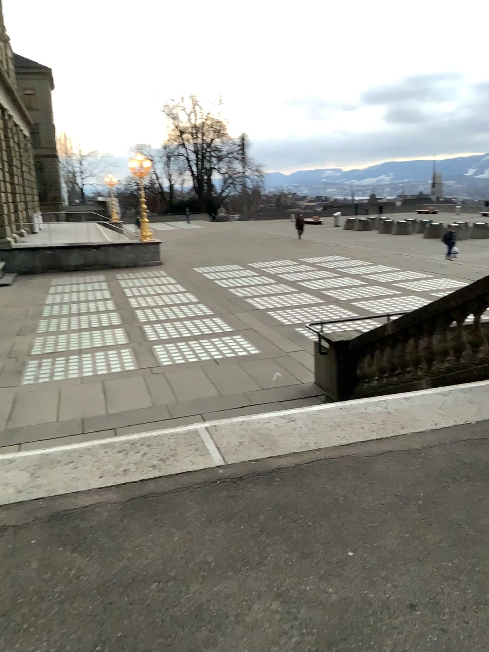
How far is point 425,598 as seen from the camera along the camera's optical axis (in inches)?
81.3

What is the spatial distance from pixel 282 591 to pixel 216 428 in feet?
5.32

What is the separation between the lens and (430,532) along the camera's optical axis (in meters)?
2.45

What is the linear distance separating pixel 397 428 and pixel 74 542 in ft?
6.87

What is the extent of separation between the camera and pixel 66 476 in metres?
3.04

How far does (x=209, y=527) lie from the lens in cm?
254

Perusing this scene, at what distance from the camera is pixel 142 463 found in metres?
3.17

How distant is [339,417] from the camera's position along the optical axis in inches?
147

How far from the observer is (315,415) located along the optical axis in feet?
12.4

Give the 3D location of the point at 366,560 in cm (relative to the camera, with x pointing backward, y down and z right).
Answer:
(-229, 102, 52)

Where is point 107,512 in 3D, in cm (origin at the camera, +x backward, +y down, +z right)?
(-270, 97, -68)

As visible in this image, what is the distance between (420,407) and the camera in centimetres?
384

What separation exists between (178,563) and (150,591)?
0.62 feet

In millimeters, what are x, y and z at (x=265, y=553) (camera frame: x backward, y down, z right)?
(-2344, 1014, 93)

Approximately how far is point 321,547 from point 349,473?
662mm

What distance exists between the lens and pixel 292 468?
3.05 m
